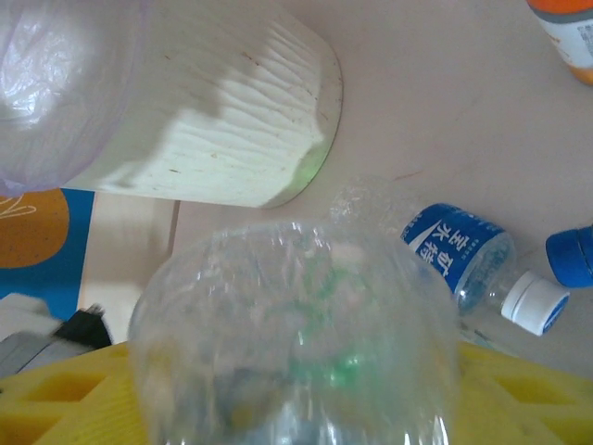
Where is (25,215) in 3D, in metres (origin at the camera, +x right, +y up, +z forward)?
(-0.420, 0.011, 0.562)

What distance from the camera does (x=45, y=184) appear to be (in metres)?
0.259

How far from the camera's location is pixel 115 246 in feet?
2.147

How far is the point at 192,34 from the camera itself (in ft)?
0.830

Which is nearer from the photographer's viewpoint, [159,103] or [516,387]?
[516,387]

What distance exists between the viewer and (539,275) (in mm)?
198

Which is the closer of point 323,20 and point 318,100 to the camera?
point 318,100

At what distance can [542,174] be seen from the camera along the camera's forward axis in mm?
235

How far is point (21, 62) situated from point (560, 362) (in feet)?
1.154

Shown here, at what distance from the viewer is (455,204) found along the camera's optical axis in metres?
0.276

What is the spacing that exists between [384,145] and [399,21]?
11.8 centimetres

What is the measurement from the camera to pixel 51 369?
0.071m

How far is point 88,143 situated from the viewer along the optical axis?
0.783ft

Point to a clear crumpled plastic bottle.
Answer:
(296,324)

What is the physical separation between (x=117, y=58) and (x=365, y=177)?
0.223 meters

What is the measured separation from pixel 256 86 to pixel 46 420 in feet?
0.924

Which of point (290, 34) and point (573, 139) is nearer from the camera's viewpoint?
point (573, 139)

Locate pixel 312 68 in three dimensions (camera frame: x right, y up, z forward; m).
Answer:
(0.017, 0.148, 0.349)
